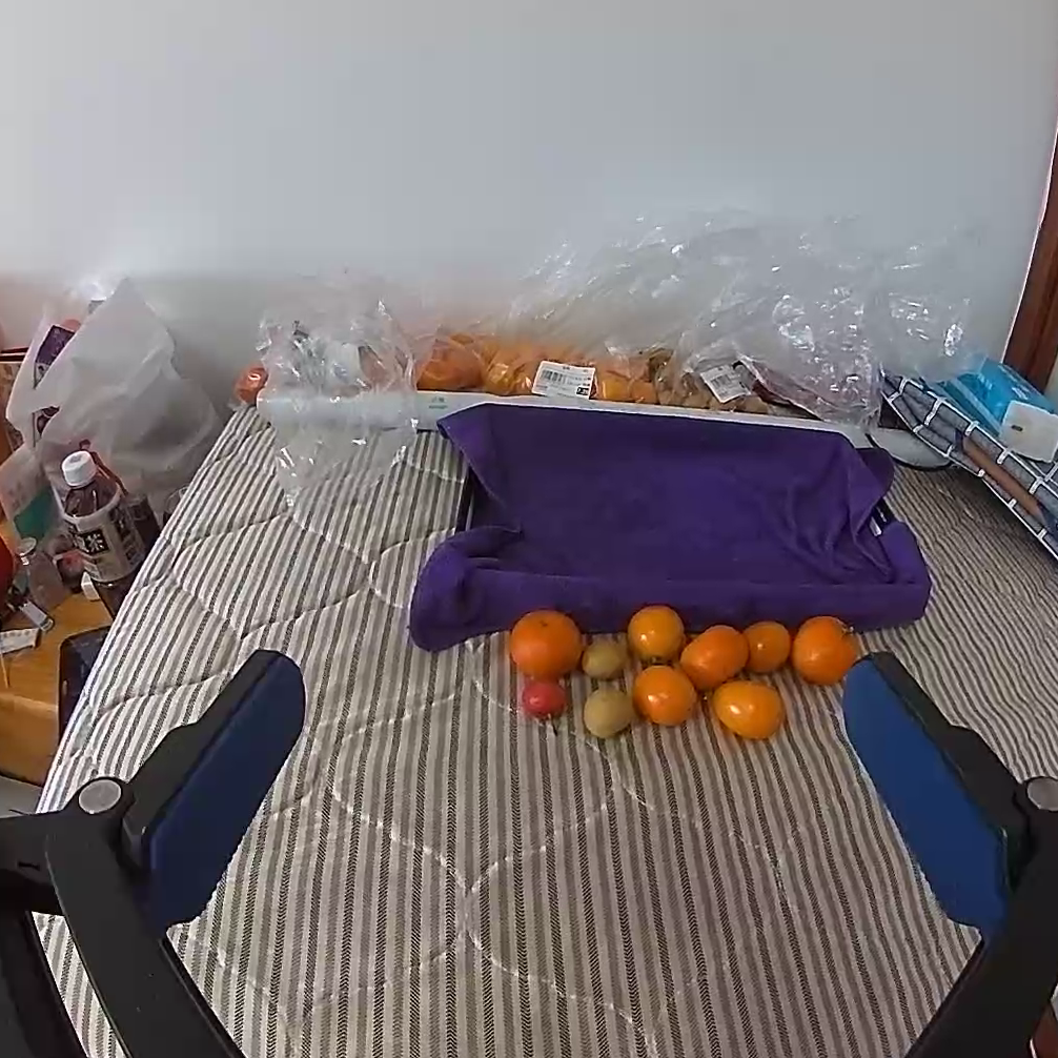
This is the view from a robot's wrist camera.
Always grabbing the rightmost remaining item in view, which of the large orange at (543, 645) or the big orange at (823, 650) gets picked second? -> The large orange.
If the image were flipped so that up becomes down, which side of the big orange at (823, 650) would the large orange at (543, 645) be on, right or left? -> Left.
